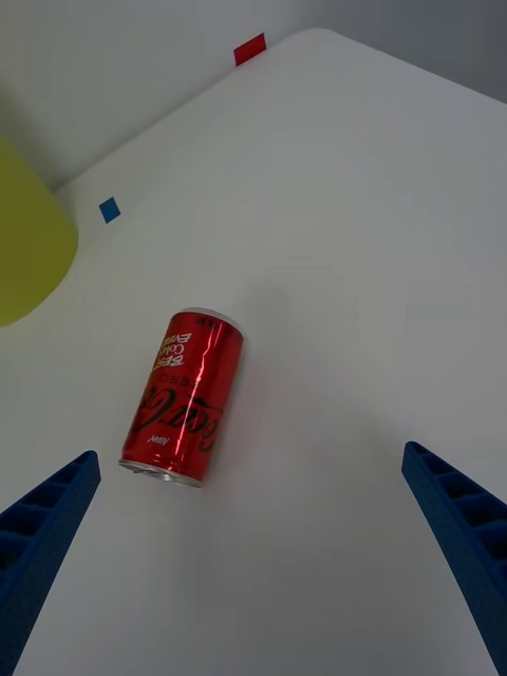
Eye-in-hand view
Is the spot at pixel x=487, y=354 in excess of 0.1m from the lens? Format: JSON Answer: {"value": true}
Under 0.91m from the camera, the spot at pixel x=21, y=38? Format: JSON Answer: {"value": true}
Give me the direct distance from the spot at pixel x=446, y=236 to the spot at pixel x=444, y=106. [m] Format: JSON Answer: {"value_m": 0.15}
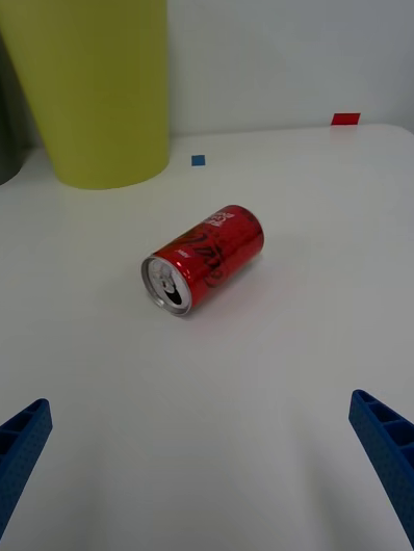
Is the spot at pixel x=239, y=115 in excess of 1.1m from the lens? Format: JSON Answer: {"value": false}
Under 0.7m from the camera, the spot at pixel x=217, y=278? Format: JSON Answer: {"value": true}
Give me the direct distance from the spot at pixel x=373, y=73 to the spot at pixel x=217, y=278. [m] Format: JSON Answer: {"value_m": 0.51}
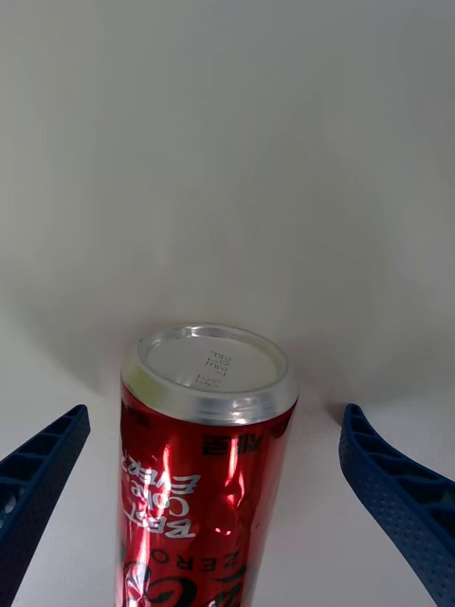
Is the spot at pixel x=16, y=458 in excess of 0.23m from the lens? Format: JSON Answer: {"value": false}
Under 0.29m from the camera, the spot at pixel x=23, y=321? Format: JSON Answer: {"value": true}
Give me the direct distance from the spot at pixel x=221, y=303 to the spot at pixel x=16, y=458. [m] Format: JSON Answer: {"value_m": 0.08}
